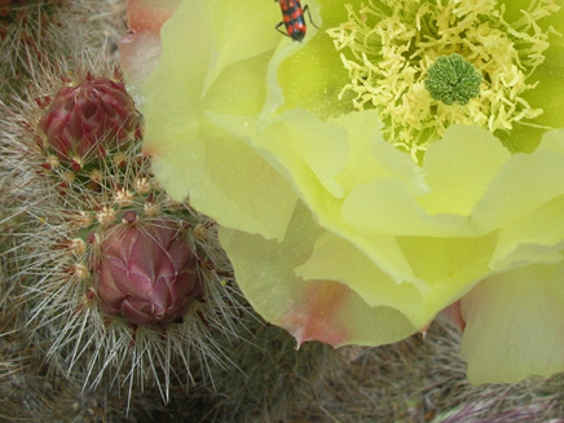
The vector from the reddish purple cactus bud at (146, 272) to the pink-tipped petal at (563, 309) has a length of 6 cm.
